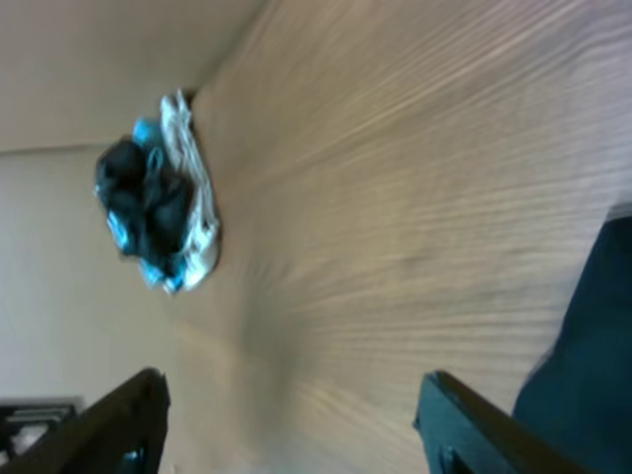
Approach-axis distance from fingertips to the dark fabric seen at <619, 395>, please. (in inches)
=> 2.6 inches or so.
right shift needed to reach the dark fabric seen at <619, 395>? Yes or no?
=> yes
In the end effector's frame, what's the up/down move from the current aim to the dark fabric seen at <619, 395> in inches?
=> Jog 2.7 inches down.
